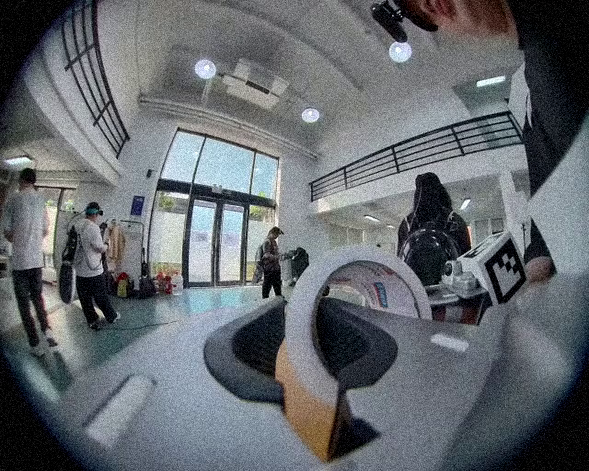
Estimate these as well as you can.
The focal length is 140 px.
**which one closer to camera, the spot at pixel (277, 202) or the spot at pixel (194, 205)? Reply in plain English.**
Of the spot at pixel (277, 202) and the spot at pixel (194, 205), the lower depth value goes to the spot at pixel (194, 205).

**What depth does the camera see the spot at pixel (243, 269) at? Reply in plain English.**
From where the picture was taken, the spot at pixel (243, 269) is about 3.7 metres away.

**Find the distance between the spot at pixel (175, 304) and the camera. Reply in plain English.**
The distance from the camera to the spot at pixel (175, 304) is 1.9 metres.

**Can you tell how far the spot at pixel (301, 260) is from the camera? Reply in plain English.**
From the viewpoint of this photo, the spot at pixel (301, 260) is 2.4 metres away.

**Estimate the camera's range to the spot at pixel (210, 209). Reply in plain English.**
The spot at pixel (210, 209) is at a depth of 3.3 metres.

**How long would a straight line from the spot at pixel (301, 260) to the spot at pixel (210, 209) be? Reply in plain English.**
The 3D distance between the spot at pixel (301, 260) and the spot at pixel (210, 209) comes to 2.7 metres.

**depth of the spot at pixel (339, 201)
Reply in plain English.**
The camera is separated from the spot at pixel (339, 201) by 3.8 metres.

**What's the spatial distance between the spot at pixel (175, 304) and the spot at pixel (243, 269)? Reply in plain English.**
The Euclidean distance from the spot at pixel (175, 304) to the spot at pixel (243, 269) measures 1.9 metres.

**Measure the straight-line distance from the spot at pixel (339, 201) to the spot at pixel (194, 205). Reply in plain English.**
A straight line from the spot at pixel (339, 201) to the spot at pixel (194, 205) would be 3.9 metres long.

